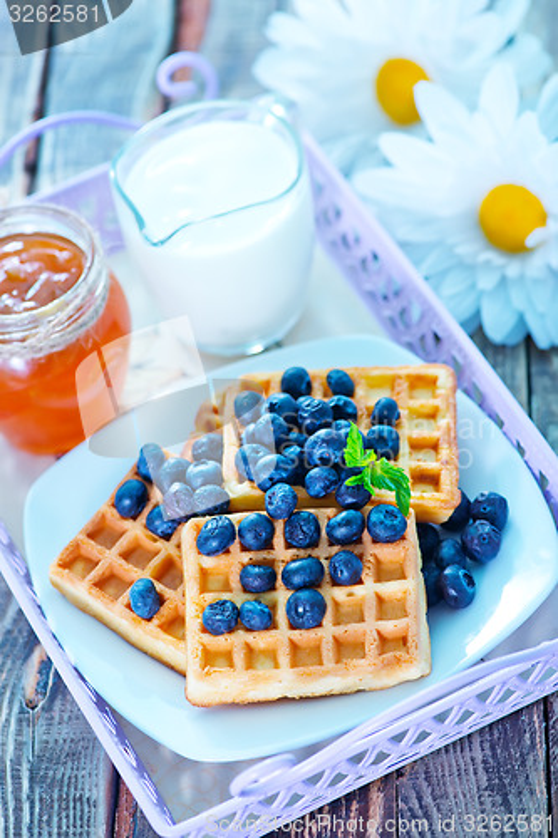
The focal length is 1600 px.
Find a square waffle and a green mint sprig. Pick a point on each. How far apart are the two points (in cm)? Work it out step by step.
Square waffle: pixel (310, 656), depth ≈ 69.8 cm
Green mint sprig: pixel (376, 471), depth ≈ 69.6 cm
Offset in the image plane ≈ 8.6 cm
Depth offset = 69.8 - 69.6 = 0.2 cm
Straight-line distance = √(offset in the image plane² + depth offset²) = √(8.6² + 0.2²) = 8.6 cm
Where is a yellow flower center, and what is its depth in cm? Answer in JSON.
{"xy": [510, 217], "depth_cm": 82.3}
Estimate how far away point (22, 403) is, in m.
0.78
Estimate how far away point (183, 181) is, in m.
0.80
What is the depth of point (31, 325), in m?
0.75
